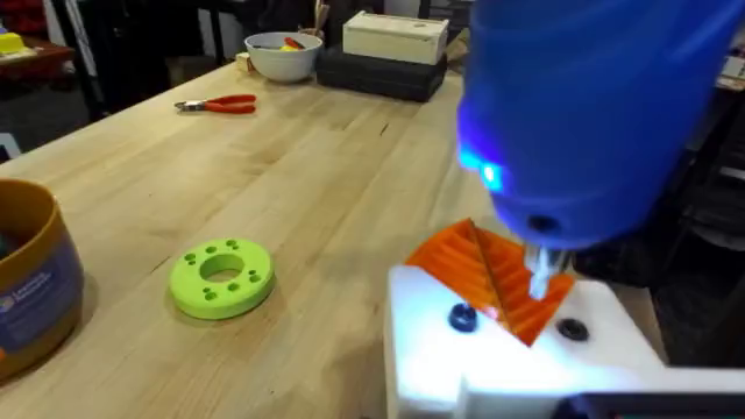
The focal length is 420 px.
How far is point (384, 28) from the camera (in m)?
0.781
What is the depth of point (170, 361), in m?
0.320
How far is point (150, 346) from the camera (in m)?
0.330
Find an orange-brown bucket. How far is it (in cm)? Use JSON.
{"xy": [28, 279], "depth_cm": 27.8}
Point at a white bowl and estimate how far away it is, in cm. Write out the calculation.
Location: (283, 52)
Opposite edges: (249, 57), (316, 57)
Size in the image = 316 - 249 = 67 px
True size ≈ 12.7 cm
Distance from the camera = focal length × true size / size in the image = 420 × 12.7 / 67 = 79.6 cm
